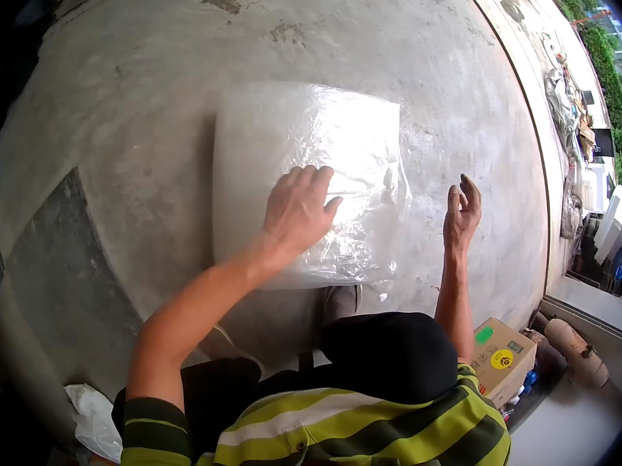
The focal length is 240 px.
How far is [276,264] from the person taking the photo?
1.000 feet

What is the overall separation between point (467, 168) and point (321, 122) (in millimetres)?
546

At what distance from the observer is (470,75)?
0.589 meters

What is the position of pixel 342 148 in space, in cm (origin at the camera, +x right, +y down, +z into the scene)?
(6.3, -17.3, 46.1)

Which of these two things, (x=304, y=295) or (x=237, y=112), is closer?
(x=237, y=112)

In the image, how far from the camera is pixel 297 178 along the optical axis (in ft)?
1.093

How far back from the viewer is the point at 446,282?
0.387 meters

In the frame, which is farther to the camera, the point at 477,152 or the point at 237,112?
the point at 477,152

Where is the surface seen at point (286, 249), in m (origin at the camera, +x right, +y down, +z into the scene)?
(-0.031, 0.022, 0.309)

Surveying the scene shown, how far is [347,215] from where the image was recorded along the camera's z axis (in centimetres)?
47.7

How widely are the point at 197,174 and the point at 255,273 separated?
14.06 inches

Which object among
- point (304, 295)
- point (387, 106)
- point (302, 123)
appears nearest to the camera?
point (302, 123)

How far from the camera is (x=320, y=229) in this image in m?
0.334

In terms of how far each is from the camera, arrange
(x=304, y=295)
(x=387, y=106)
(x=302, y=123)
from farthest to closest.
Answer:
(x=304, y=295) > (x=387, y=106) > (x=302, y=123)

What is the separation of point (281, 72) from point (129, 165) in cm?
47.8

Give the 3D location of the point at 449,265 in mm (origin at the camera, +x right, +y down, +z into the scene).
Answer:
(251, 61, 378)

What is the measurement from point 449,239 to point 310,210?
0.260 meters

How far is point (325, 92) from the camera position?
434 millimetres

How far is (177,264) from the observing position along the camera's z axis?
1.792 ft

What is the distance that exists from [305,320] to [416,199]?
469mm

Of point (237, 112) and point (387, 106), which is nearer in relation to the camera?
point (237, 112)

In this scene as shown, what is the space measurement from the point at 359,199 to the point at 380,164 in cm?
10.1

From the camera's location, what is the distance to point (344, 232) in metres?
0.475
